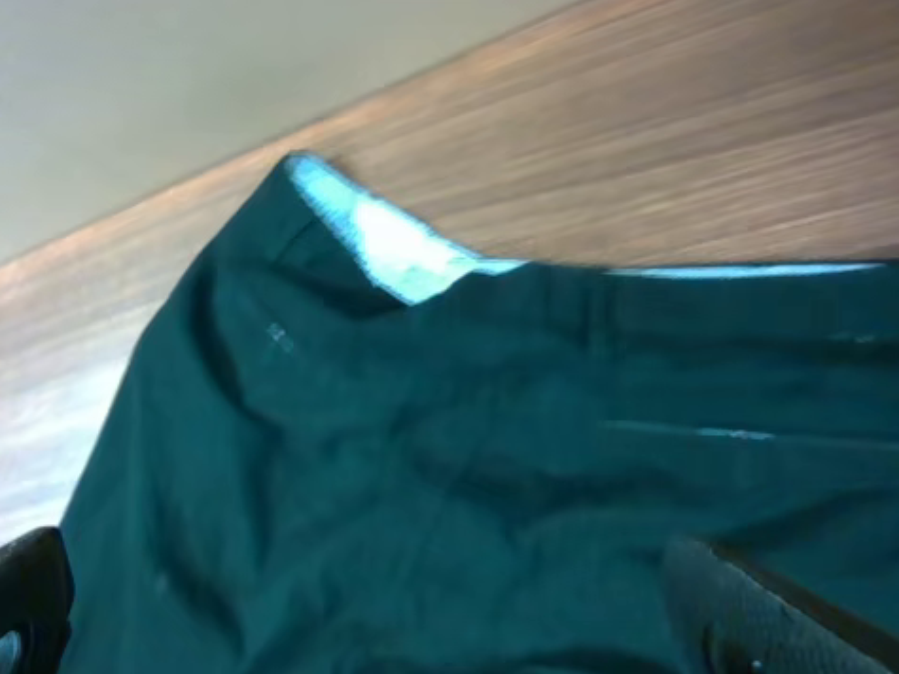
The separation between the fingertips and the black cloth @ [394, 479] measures 26 centimeters.
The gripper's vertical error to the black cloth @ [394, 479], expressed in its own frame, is 15 centimeters down.
